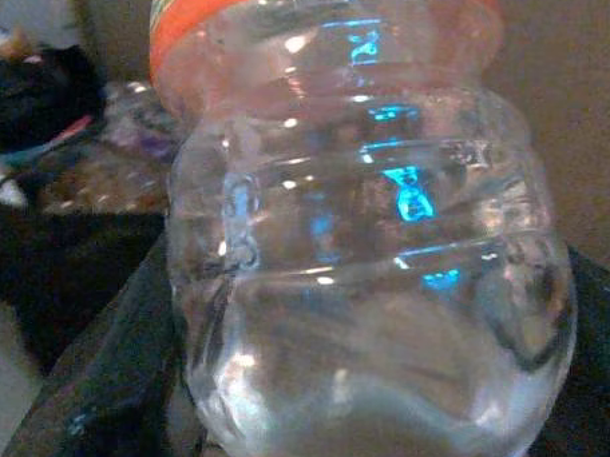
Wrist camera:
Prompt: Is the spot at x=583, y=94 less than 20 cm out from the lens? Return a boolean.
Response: false

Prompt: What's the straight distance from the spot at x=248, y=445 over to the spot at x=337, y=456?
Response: approximately 1.1 cm

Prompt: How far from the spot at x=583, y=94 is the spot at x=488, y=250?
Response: approximately 39.7 cm

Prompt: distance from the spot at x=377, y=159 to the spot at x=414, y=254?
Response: approximately 1.2 cm

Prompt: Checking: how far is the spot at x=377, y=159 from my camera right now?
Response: approximately 6.7 cm

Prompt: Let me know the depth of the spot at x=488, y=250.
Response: approximately 6.6 cm

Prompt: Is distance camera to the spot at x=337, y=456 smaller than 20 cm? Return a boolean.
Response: true

